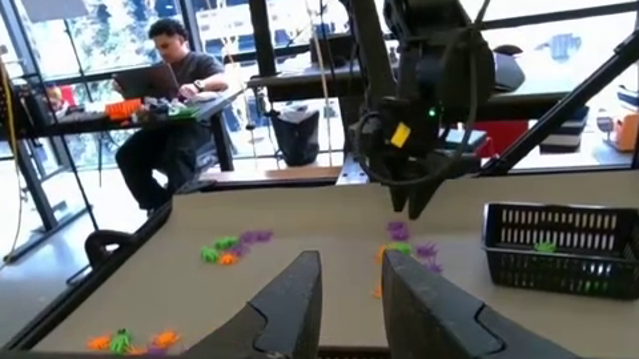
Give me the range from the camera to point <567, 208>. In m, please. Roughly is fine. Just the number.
0.49
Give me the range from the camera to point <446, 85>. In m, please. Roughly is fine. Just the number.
0.45
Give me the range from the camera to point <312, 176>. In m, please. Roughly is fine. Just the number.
0.78
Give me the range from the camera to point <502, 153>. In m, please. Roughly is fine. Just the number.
0.64
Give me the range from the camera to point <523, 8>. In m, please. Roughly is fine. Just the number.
2.51
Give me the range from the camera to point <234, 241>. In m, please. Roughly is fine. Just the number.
0.61
